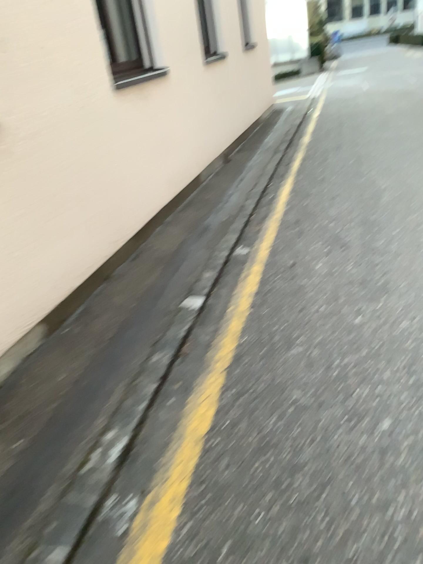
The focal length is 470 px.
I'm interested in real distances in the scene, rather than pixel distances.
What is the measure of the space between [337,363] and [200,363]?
0.63 metres

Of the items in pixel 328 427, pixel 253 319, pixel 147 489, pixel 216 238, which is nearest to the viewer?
pixel 147 489

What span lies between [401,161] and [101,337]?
3817 mm

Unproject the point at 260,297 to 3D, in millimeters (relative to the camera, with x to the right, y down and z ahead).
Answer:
(288, 126, 2740)

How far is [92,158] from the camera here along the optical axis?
2996mm

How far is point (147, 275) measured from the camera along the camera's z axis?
3.14 meters

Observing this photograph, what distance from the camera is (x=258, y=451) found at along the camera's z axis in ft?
5.54

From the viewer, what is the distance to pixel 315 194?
172 inches

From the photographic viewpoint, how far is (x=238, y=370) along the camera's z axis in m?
2.15

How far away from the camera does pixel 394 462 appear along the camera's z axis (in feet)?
5.03

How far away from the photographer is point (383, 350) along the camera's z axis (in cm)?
208

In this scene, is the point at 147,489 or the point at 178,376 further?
the point at 178,376

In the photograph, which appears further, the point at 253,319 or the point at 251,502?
the point at 253,319

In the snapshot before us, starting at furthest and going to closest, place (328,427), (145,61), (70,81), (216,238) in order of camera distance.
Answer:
1. (145,61)
2. (216,238)
3. (70,81)
4. (328,427)

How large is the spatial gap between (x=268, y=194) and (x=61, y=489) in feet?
11.4

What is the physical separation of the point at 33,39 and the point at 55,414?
1.88 metres

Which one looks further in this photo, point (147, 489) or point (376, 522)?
point (147, 489)

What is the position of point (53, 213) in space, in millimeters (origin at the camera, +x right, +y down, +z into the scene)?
(-864, -341, 2578)

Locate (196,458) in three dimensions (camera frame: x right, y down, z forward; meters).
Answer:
(-0.05, 0.66, 1.71)

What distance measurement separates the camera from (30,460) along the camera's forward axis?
1.75 metres

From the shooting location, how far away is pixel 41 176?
2490mm

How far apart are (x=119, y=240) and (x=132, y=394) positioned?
1542 mm

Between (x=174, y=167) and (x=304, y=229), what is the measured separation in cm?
152
